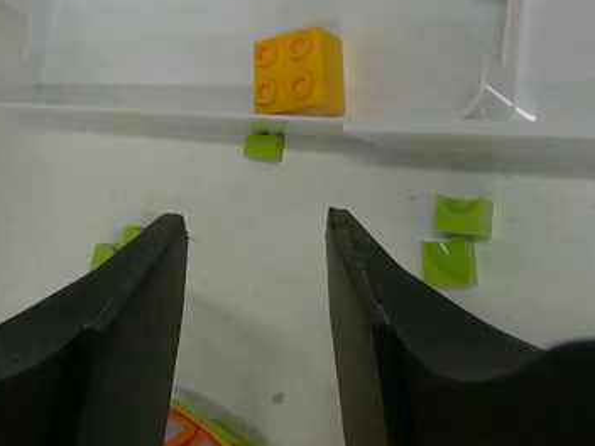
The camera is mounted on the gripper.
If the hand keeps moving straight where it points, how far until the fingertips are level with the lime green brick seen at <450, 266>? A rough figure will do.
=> Approximately 3 centimeters.
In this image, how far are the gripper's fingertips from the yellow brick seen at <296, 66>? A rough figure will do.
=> Approximately 12 centimeters.
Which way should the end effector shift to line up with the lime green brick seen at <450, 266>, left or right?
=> Right.
